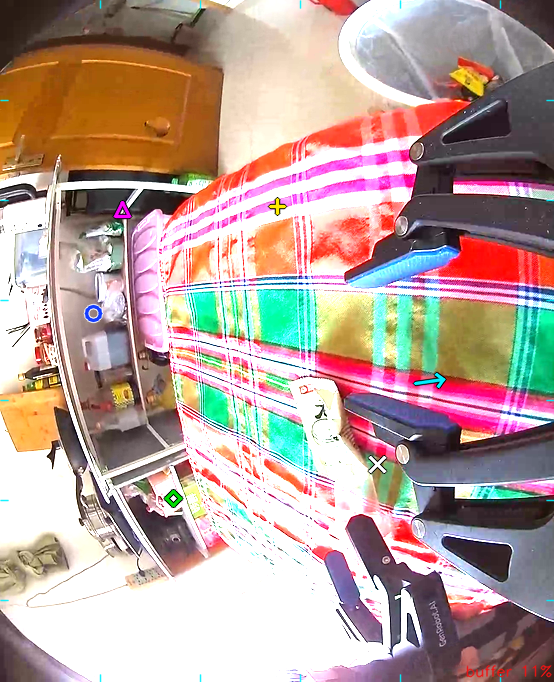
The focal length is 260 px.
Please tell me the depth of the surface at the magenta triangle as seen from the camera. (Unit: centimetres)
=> 84.9
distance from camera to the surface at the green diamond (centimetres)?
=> 87.7
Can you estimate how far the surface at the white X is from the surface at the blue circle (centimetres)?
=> 127.0
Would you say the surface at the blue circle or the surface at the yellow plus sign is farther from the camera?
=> surface at the blue circle
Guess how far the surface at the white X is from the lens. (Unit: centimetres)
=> 16.2
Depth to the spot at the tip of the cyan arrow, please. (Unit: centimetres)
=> 12.6
